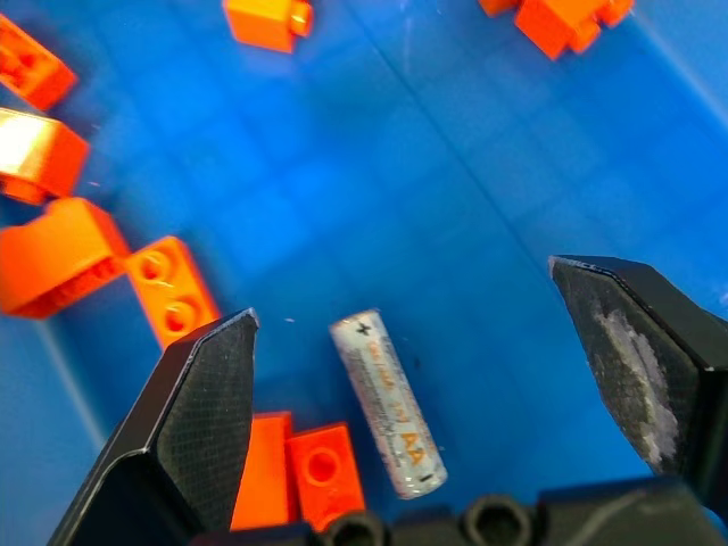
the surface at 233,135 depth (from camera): 6 inches
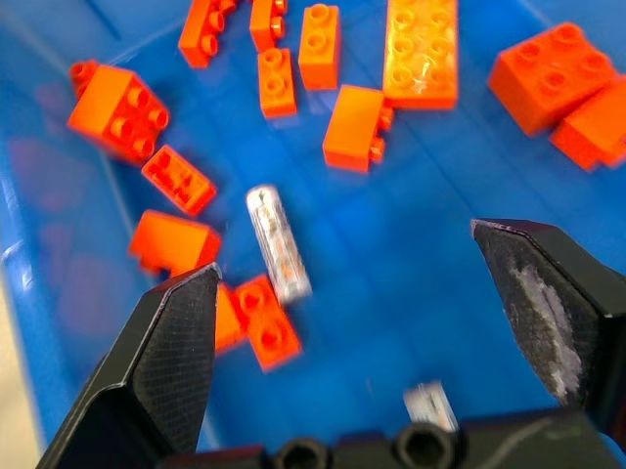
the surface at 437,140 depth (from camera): 6 inches
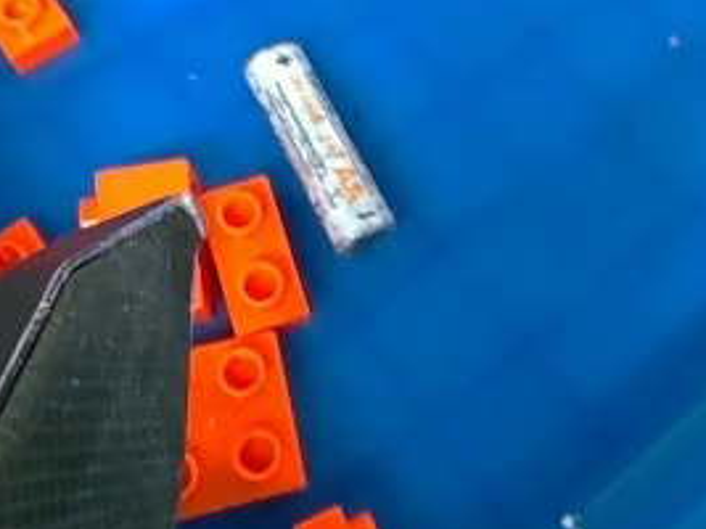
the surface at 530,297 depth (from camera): 9 inches
